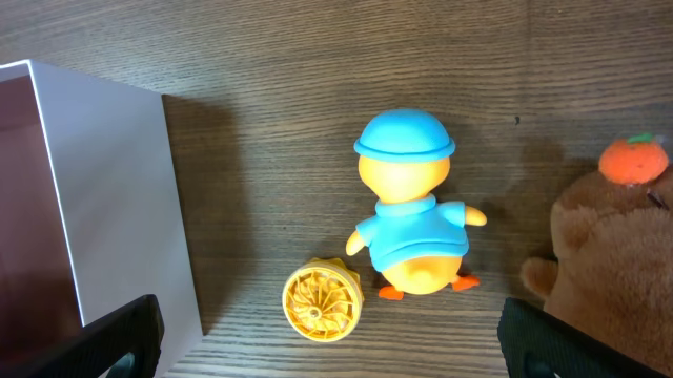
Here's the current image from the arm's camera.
Lowering the maximum range of a depth filter until one of the brown plush bear or the yellow wheel is dropped, which goes first?
The yellow wheel.

Quick one: tapping the brown plush bear to move it nearer the yellow wheel. right or left side, as seen in the image?
Right.

Which direction, right or left as seen by the camera, moves the blue cap at [405, 137] horizontally farther from the brown plush bear?
Left.

After rotating the image 180 degrees, would the blue cap at [405, 137] be shown lower than the brown plush bear?
Yes.

